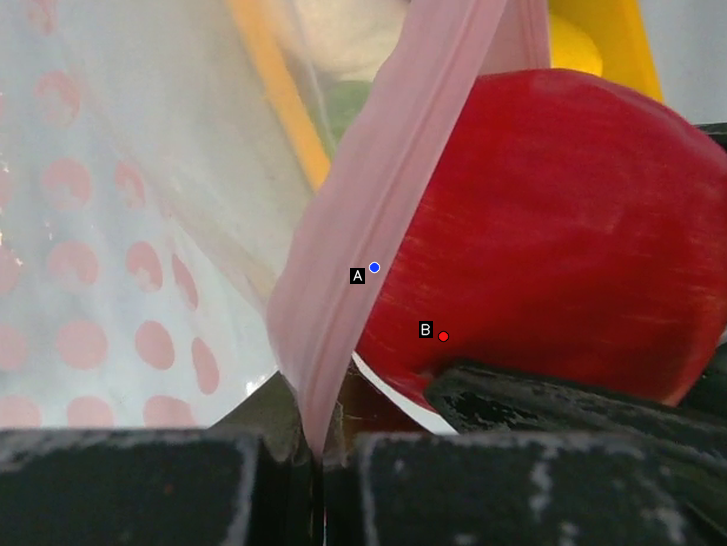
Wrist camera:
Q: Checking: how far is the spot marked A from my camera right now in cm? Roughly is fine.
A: That's 10 cm.
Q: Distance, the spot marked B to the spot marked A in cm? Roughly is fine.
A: Straight line: 2 cm.
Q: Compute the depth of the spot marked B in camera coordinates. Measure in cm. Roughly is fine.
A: The camera is 10 cm from the spot marked B.
